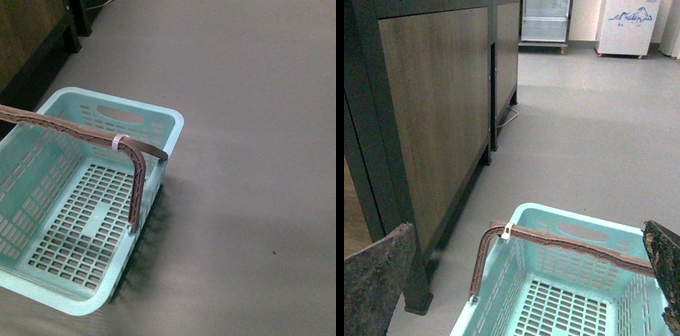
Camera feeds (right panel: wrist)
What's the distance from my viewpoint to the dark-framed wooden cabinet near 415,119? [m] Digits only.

0.464

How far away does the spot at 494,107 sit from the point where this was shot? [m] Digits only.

1.083

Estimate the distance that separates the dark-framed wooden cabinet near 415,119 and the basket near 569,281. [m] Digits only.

0.479

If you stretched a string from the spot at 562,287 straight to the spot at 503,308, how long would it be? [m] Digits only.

0.174

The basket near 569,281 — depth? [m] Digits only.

0.636

